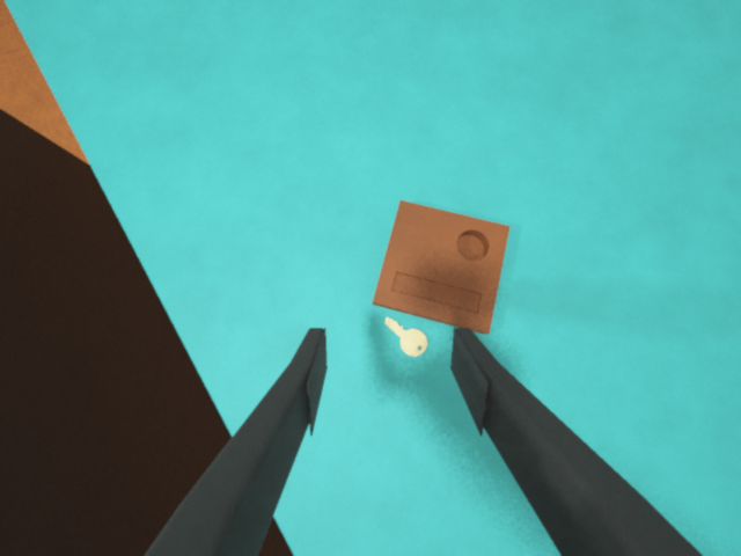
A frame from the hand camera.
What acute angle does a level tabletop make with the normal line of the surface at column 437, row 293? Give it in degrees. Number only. 90
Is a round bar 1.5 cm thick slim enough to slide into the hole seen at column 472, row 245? yep
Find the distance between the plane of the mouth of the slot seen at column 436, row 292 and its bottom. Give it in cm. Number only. 0.4
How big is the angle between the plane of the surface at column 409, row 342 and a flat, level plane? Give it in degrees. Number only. 0
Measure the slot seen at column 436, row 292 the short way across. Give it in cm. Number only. 1.7
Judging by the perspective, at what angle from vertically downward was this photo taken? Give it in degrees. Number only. 12
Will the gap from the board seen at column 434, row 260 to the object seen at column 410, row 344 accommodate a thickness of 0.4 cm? yep
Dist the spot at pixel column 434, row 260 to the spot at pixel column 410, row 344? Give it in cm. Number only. 7.4
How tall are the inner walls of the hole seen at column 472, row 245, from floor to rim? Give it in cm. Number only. 1.3
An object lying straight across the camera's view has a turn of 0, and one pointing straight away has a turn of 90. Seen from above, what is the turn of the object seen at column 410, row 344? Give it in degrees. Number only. 23
